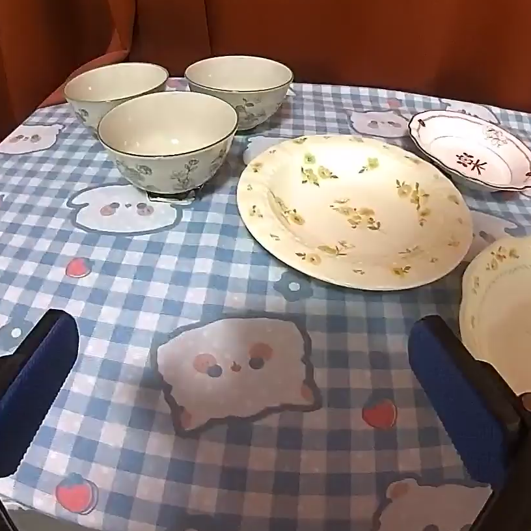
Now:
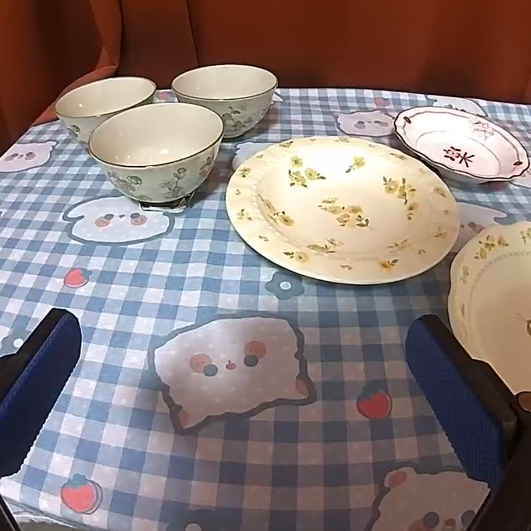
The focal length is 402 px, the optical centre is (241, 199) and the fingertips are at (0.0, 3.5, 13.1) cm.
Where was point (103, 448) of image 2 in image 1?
[101, 447]
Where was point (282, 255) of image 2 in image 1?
[293, 255]
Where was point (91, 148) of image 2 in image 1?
[100, 134]
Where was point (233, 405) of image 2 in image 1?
[236, 408]
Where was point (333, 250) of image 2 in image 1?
[344, 253]
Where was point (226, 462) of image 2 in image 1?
[227, 467]
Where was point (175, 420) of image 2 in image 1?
[176, 421]
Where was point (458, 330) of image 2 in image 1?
[467, 340]
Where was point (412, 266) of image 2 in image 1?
[424, 274]
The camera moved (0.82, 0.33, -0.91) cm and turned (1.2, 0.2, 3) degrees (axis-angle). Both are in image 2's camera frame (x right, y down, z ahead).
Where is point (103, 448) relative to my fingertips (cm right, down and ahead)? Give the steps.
Same point in image 1: (101, 447)
Lens distortion: too large to triangulate
Depth by eye ≈ 19.7 cm
Right of the camera ≈ -8.3 cm
Down from the camera ≈ 14.9 cm
From the fingertips = (right, down, depth) - fingertips = (-8.3, 14.9, 19.7) - (0.0, 3.5, 13.1) = (-8.3, 11.4, 6.6) cm
If I closed now, would that point be between the fingertips? no
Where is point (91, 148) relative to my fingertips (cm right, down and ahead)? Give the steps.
Same point in image 1: (100, 134)
Lens distortion: small
Corrected for the turn = (100, 134) rotated by (-1.2, -0.2, -3) degrees = (96, 150)
Shift in x = 96 - 91 = 5 px, too small to triangulate
Depth by eye ≈ 33.8 cm
Right of the camera ≈ -13.3 cm
Down from the camera ≈ -4.5 cm
From the fingertips = (right, down, depth) - fingertips = (-13.3, -4.5, 33.8) - (0.0, 3.5, 13.1) = (-13.3, -8.0, 20.7) cm
If I closed now, would that point be between the fingertips? no
